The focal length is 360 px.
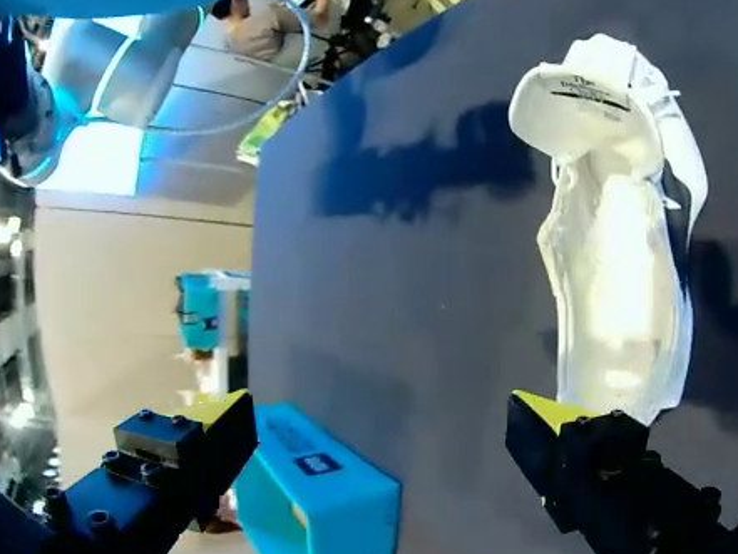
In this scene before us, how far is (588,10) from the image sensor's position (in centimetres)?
21.7

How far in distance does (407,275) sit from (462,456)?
0.221m

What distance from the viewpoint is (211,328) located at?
1557mm

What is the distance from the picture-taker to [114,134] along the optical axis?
4.414 ft

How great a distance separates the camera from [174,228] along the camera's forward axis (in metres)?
1.998

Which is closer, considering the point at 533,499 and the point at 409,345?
the point at 533,499

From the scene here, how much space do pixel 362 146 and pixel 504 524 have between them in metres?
0.539

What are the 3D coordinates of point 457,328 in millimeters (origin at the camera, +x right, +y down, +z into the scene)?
(92, 55, 359)

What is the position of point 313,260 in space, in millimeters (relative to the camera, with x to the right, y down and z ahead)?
(-99, -30, 631)

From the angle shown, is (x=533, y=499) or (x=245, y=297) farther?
(x=245, y=297)

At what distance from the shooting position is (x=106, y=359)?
1887 mm

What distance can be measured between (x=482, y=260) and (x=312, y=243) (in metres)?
0.375

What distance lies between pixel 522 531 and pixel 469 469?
0.311ft

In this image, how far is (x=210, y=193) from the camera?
2.051 m

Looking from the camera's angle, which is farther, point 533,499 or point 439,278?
point 439,278

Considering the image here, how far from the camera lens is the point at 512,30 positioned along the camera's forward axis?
29.3 cm

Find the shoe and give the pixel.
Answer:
(613, 236)

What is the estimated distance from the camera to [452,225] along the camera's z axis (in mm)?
370
